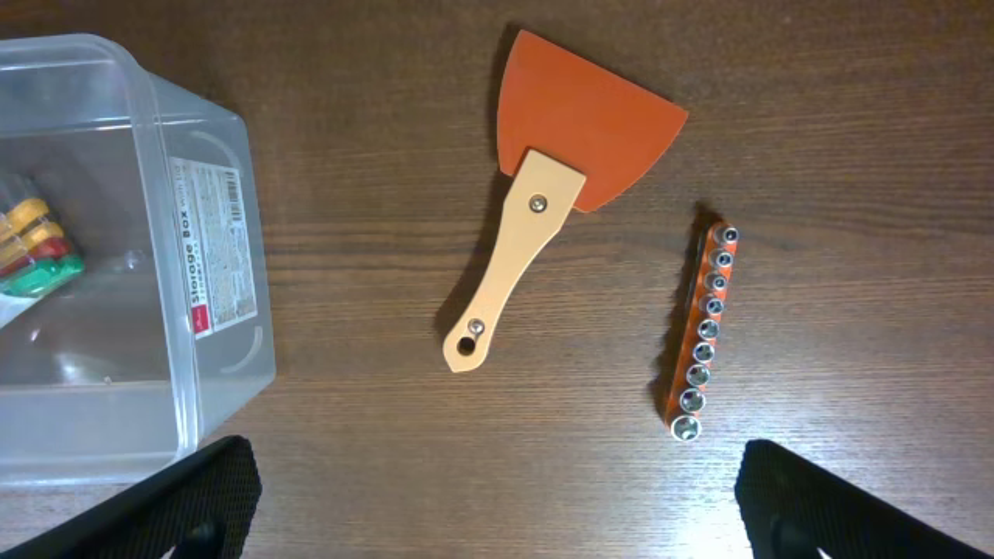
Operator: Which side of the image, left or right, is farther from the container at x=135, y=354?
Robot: right
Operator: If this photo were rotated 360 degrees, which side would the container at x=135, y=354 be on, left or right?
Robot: left
